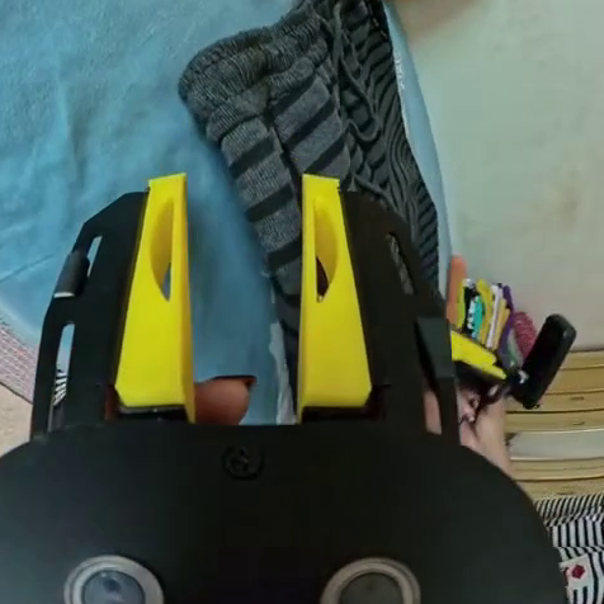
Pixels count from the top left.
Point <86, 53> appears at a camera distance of fourteen centimetres.
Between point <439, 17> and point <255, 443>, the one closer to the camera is point <255, 443>.
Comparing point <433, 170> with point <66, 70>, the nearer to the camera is point <66, 70>.
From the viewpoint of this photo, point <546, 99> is ninety-three centimetres away.
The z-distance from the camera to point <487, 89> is ninety-seven centimetres.
